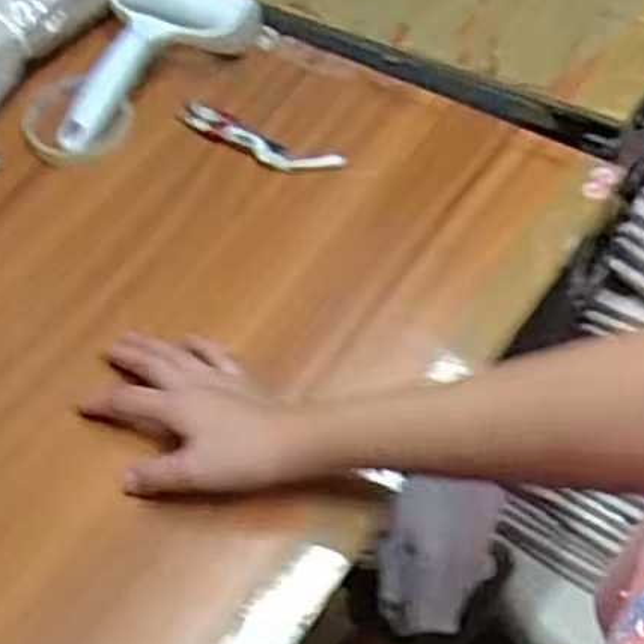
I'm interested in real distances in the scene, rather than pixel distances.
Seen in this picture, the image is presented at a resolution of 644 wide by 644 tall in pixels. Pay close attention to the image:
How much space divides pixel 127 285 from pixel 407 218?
202 millimetres

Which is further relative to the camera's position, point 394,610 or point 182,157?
point 394,610

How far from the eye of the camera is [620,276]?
33.14 inches

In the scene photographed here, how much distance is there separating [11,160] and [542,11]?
44.1cm

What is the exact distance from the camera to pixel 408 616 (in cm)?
99.7

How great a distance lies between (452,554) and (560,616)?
0.129 meters

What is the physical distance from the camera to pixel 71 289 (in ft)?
2.100

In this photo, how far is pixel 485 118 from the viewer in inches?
28.93

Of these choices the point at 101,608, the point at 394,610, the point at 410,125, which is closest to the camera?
the point at 101,608

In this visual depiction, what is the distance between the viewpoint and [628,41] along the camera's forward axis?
30.70 inches

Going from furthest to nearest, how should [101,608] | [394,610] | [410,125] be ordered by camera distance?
1. [394,610]
2. [410,125]
3. [101,608]

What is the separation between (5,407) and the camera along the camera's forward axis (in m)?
0.586

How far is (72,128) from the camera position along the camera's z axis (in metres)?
0.697

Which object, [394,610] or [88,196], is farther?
[394,610]

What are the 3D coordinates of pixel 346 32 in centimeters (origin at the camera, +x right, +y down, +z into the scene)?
(1.7, -23.1, 79.4)

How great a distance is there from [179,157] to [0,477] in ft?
0.923

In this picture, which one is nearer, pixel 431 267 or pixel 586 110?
pixel 431 267

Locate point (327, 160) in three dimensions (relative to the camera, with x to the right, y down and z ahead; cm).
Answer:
(0.2, -11.7, 71.1)

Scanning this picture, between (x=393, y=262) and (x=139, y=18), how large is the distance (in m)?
0.282

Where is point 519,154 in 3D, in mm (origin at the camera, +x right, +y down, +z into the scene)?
(140, -119, 722)

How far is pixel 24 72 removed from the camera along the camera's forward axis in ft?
2.422

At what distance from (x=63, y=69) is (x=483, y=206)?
0.347 metres

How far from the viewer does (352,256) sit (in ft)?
2.183
